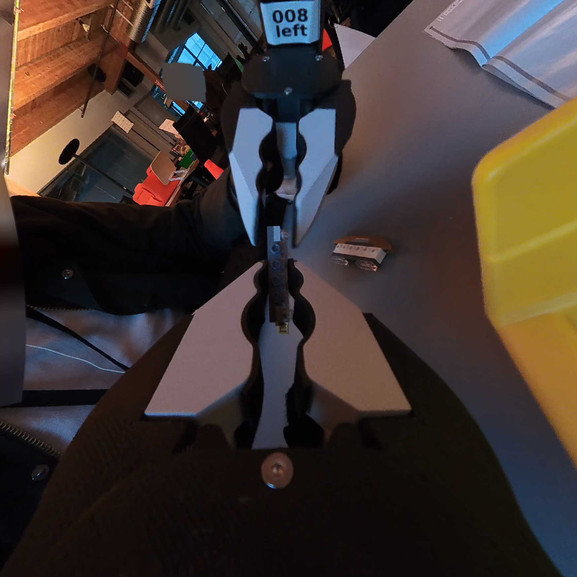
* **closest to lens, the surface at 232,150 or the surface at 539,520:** The surface at 539,520
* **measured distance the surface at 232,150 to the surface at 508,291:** 0.169 m
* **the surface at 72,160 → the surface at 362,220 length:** 6.308 m
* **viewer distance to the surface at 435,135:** 0.231 m
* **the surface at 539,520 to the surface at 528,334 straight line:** 0.069 m
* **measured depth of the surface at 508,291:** 0.077 m
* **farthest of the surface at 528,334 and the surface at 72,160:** The surface at 72,160
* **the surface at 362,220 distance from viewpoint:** 0.245 m
